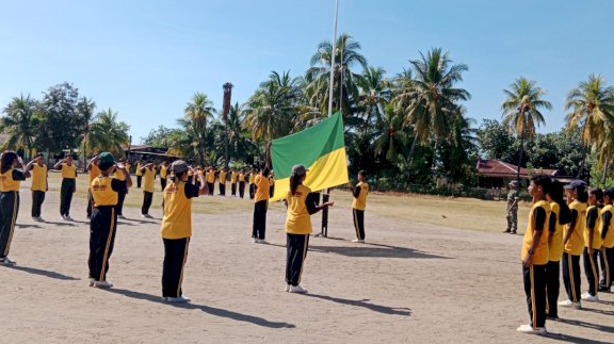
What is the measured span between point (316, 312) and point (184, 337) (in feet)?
6.94

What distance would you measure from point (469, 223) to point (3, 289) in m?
22.7

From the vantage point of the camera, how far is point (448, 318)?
7928 mm

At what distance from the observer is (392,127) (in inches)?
2288

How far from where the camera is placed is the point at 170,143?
7183 centimetres

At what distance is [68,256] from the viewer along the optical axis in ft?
36.4

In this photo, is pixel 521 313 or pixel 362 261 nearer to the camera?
pixel 521 313

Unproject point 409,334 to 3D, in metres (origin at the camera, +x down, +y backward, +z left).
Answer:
(1.88, -6.94, -1.18)

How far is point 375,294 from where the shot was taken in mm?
9350

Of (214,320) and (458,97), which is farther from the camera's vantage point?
(458,97)

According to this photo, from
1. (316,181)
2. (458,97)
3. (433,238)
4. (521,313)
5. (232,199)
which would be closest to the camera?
(521,313)

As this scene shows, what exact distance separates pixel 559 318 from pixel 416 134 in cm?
4828

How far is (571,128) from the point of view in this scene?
171 ft

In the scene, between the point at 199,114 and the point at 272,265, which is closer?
the point at 272,265

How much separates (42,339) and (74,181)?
13164 millimetres

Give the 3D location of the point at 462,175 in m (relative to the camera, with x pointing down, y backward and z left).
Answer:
(0.30, -58.72, -15.11)

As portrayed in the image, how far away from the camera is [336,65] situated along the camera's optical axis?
55.4 m

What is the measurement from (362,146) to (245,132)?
15.6m

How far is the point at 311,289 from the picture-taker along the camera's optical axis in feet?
31.0

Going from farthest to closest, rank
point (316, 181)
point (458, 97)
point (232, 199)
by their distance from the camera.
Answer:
point (458, 97), point (232, 199), point (316, 181)

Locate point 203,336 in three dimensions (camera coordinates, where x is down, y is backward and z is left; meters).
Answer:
(1.74, -6.31, 1.10)

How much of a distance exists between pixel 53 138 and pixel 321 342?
65.3 m

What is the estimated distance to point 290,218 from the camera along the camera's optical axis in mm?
9075
